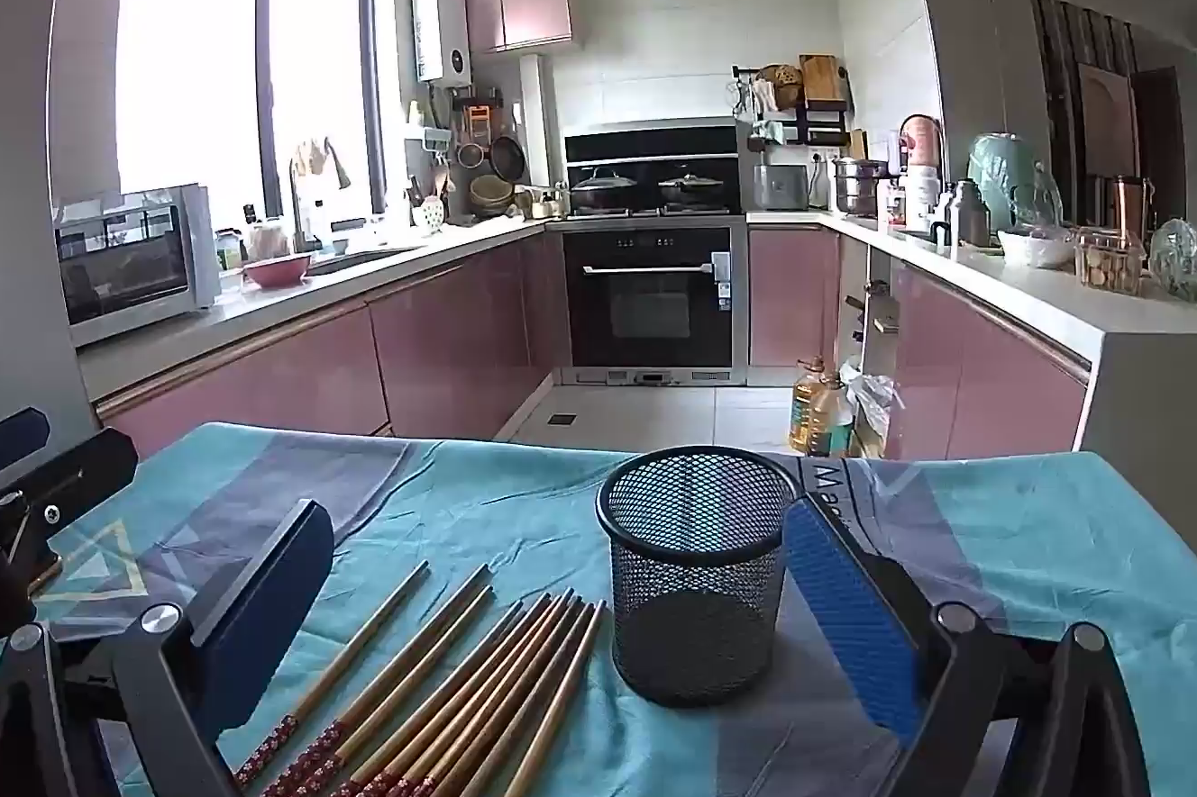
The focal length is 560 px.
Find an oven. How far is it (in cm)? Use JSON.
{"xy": [653, 285], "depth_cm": 241.4}
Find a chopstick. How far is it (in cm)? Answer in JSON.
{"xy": [362, 635], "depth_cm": 26.8}
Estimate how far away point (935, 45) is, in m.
1.233
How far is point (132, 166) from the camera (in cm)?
114.2
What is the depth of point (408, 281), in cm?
142.7
